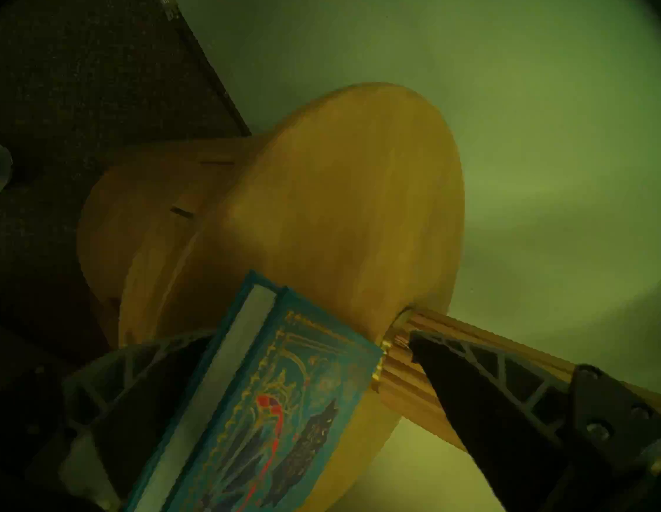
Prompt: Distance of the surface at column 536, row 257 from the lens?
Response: 0.540 m, roughly.

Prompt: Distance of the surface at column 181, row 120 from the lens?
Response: 0.645 m, roughly.

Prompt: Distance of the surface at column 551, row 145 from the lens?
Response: 0.364 m, roughly.

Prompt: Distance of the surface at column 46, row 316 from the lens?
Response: 0.495 m, roughly.

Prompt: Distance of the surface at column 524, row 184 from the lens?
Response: 0.439 m, roughly.

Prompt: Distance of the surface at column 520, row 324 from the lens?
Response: 0.744 m, roughly.

